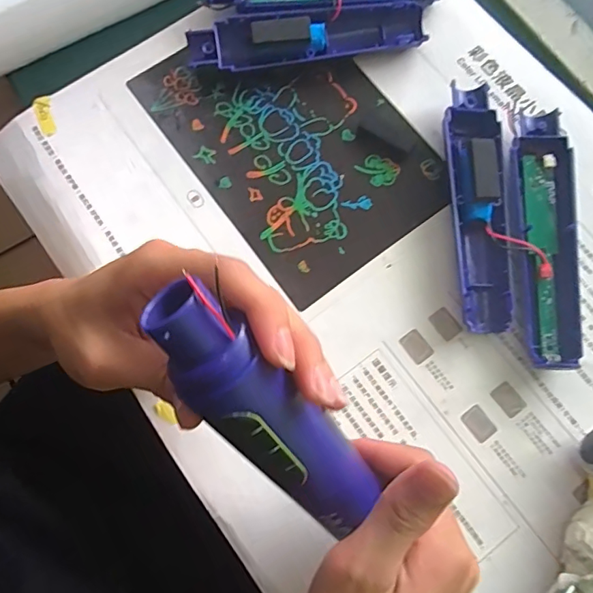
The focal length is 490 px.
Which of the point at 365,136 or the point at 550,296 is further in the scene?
the point at 365,136

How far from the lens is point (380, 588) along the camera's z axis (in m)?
0.184

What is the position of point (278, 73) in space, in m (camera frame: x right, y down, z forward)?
(-0.013, -0.161, 0.353)

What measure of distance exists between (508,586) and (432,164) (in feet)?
0.871

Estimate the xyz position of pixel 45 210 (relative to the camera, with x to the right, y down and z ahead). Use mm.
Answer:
(-173, -59, 337)

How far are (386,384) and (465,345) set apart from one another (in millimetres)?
57

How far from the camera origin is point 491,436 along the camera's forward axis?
300mm

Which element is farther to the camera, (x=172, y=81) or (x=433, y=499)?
(x=172, y=81)

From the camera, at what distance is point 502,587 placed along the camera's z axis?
10.88 inches

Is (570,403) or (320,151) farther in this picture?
(320,151)

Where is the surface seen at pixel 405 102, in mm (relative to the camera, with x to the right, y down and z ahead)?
(78, -139, 350)

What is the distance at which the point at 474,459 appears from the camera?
0.973 ft

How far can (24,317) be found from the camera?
0.791 ft

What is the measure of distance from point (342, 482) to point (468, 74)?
30.2 centimetres

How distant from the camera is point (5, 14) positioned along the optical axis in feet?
1.037

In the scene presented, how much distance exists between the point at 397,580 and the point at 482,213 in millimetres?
224

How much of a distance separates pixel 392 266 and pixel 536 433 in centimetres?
13.5

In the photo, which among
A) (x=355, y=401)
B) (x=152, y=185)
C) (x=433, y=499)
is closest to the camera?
(x=433, y=499)

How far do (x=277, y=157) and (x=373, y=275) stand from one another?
0.350 ft

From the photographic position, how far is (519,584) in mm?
275

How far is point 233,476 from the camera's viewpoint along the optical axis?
11.32 inches

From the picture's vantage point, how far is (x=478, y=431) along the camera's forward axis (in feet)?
0.986

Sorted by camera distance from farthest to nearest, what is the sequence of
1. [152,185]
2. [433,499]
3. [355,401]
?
[152,185] → [355,401] → [433,499]
